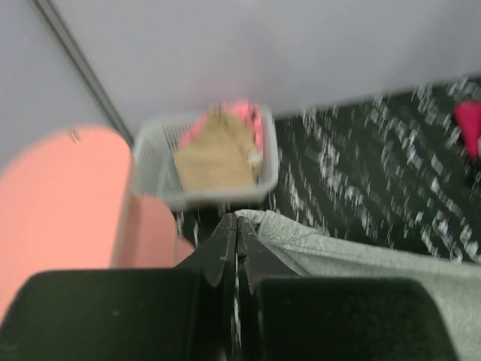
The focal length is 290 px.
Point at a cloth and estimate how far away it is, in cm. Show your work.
Location: (218, 159)
Endpoints: (173, 152), (254, 144)
Size in pixels = sqrt((254 - 173)**2 + (152 - 144)**2) = 81 px
Physical size ~ 22.8 cm
Depth = focal length * physical size / size in pixels = 290 * 22.8 / 81 = 81.6 cm
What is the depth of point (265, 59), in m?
0.735
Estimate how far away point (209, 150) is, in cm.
77.6
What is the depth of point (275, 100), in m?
0.840
